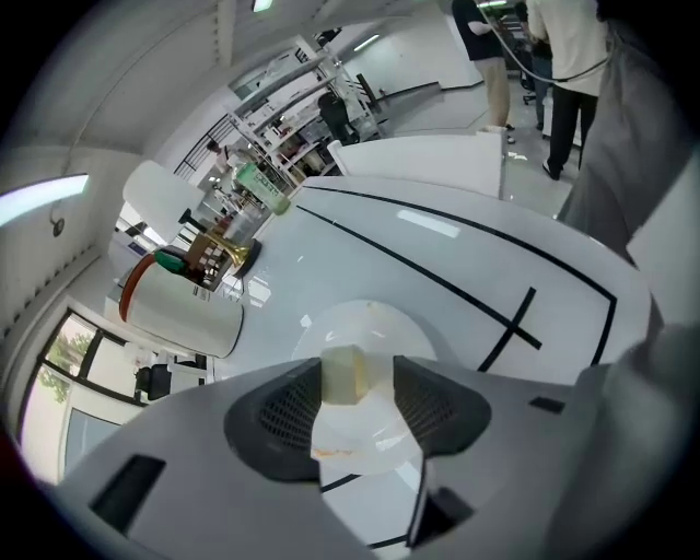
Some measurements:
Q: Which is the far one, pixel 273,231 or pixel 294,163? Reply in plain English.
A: That would be pixel 294,163.
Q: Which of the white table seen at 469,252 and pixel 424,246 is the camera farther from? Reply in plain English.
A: Pixel 424,246, I'd say.
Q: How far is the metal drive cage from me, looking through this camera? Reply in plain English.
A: I don't see a metal drive cage.
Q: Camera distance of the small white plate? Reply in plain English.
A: I'd estimate 137 mm.
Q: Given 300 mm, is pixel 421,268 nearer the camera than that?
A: Yes.
